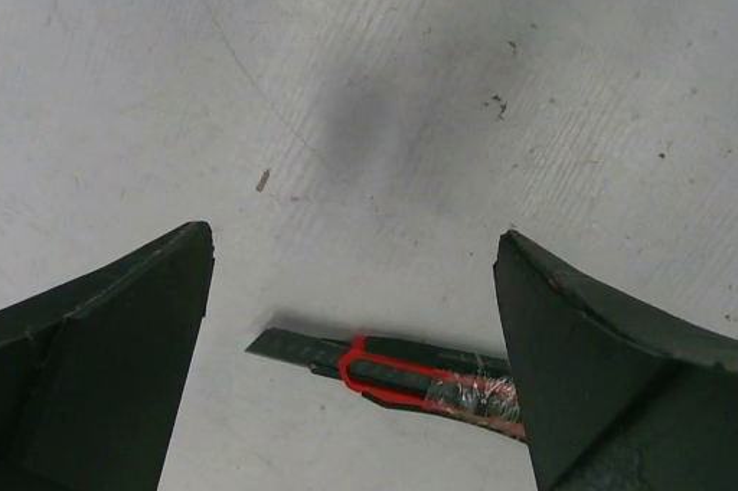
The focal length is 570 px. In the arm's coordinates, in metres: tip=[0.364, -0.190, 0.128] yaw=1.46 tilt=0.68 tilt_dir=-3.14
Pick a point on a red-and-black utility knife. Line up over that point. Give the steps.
Red-and-black utility knife: pixel (404, 375)
Spot straight below the gripper: (386, 163)
Gap right in the picture ≈ 0.010 m
Gap up in the picture ≈ -0.098 m
Picture right, in the arm's axes = (cos(yaw), sin(yaw)) = (cos(1.46), sin(1.46)) = (0.111, 0.994)
Picture up, in the arm's axes = (-sin(yaw), cos(yaw)) = (-0.994, 0.111)
Move = gap right × picture right + gap up × picture up = 0.010 × (0.111, 0.994) + (-0.098) × (-0.994, 0.111) = (0.099, -0.001) m
Goal = tip + move = (0.364, -0.190) + (0.099, -0.001) = (0.463, -0.191) m
Distance to move = √(0.099² + (-0.001)²) = 0.099 m
Already lined up (within 0.02 m)? 0.099 ≥ 0.02, so no
